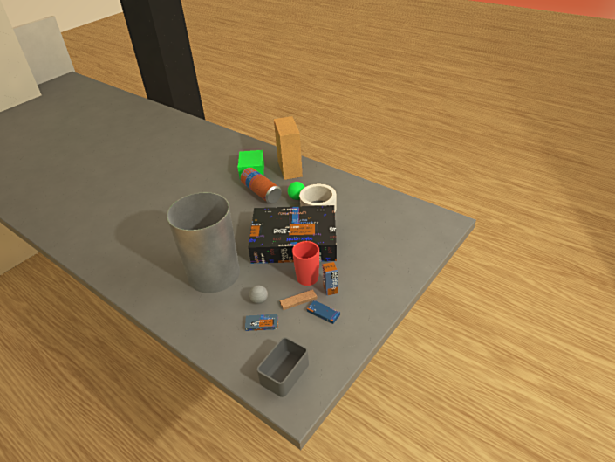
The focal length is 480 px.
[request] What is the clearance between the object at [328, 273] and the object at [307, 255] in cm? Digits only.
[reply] 1.7
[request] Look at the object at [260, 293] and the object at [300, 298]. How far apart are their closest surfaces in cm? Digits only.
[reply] 2.8
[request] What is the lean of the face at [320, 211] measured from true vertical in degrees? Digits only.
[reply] 90
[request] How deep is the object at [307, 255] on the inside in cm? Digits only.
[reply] 8.2
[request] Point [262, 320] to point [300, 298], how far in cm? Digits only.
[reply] 9.9
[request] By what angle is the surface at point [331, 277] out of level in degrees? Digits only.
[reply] 89
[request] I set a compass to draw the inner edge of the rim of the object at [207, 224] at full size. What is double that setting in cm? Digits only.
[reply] 12.7
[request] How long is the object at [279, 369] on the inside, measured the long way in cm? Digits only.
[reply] 8.5
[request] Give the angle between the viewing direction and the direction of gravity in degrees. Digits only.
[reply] 50
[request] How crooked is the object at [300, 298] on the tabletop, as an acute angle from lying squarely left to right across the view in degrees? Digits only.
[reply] 22
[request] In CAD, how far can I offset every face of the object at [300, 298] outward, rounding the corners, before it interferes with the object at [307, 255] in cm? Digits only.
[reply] 2.1
